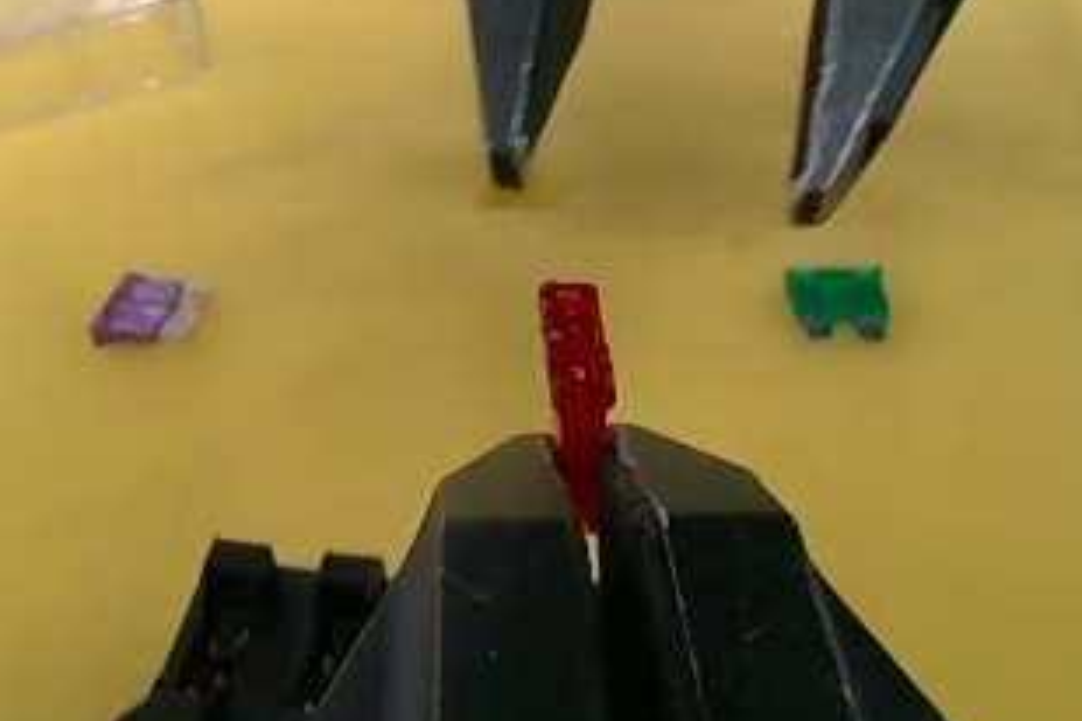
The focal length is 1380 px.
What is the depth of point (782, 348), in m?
0.251
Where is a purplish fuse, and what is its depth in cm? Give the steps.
Location: (138, 313)
Edge pixels: (99, 311), (201, 311)
Size in the image = 201 - 99 = 102 px
Real size ≈ 1.9 cm
Depth = focal length * real size / size in the image = 1380 * 1.9 / 102 = 25.7 cm
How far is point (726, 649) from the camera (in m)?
0.067
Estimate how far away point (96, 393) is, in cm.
24.8
